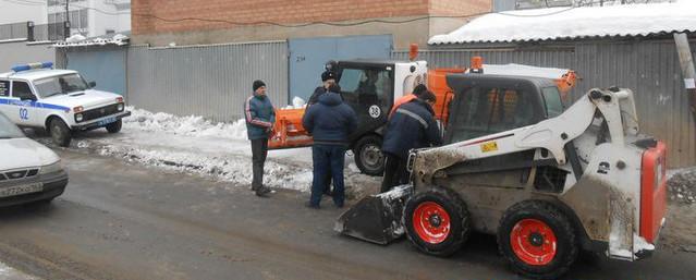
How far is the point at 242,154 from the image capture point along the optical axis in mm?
12922

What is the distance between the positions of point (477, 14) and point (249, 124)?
327 inches

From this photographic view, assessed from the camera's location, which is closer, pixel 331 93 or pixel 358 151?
pixel 331 93

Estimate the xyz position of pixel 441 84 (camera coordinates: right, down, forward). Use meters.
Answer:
(1.39, -0.82, 9.62)

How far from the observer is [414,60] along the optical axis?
11.6 metres

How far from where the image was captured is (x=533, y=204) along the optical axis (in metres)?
5.79

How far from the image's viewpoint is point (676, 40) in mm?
9891

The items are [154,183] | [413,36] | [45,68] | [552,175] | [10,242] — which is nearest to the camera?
[552,175]

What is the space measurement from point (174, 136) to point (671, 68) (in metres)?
11.1

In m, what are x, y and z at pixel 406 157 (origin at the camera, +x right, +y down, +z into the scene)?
(0.68, 0.20, 7.49)

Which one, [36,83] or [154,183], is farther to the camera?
[36,83]

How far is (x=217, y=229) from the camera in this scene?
755 cm

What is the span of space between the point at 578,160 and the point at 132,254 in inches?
171

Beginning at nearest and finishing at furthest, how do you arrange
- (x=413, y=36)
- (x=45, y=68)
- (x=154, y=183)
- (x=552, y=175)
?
1. (x=552, y=175)
2. (x=154, y=183)
3. (x=413, y=36)
4. (x=45, y=68)

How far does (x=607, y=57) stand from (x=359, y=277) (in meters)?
7.29

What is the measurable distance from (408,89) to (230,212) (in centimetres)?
356

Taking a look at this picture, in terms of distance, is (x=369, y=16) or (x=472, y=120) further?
(x=369, y=16)

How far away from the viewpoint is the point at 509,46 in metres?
12.2

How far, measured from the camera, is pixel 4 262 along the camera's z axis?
6.20 metres

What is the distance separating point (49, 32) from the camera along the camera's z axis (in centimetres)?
3189

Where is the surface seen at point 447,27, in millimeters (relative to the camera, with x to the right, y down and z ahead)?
(2177, -2464, 14227)

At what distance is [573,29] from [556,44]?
380 mm

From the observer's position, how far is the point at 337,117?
8.27 m
